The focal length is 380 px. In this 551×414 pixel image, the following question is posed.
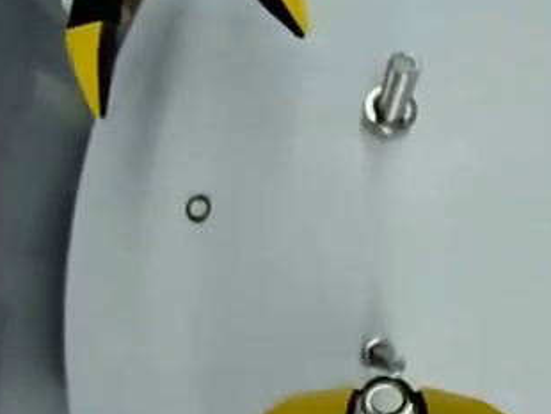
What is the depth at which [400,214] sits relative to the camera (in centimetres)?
23.4

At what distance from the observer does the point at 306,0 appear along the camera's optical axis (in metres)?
0.30

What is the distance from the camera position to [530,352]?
19.5 centimetres

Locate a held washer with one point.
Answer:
(386, 402)

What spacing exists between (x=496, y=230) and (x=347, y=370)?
0.14 meters

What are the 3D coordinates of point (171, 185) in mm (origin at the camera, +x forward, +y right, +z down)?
(261, -74, -15)

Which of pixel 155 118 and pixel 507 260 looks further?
pixel 155 118

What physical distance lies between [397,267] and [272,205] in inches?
3.52

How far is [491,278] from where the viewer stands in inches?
8.43

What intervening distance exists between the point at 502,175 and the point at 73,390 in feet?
1.17

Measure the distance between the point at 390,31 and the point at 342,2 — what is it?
52 mm

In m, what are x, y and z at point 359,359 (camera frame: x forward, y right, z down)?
(0.212, 0.048, 0.093)

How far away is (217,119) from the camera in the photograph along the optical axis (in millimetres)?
270

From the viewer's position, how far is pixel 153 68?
0.29 m

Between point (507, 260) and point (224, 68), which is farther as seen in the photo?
point (224, 68)

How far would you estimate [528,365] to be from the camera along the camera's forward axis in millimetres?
193

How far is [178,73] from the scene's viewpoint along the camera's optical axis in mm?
289
